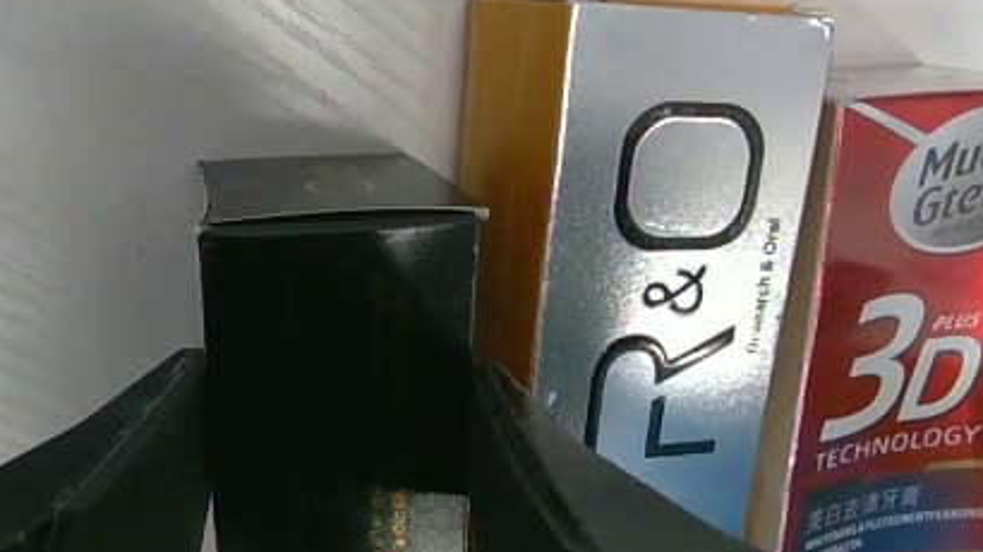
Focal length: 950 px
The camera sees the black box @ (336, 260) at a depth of 127 mm.
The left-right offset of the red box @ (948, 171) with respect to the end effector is 103 mm to the right.
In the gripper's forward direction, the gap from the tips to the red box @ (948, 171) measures 35 mm.
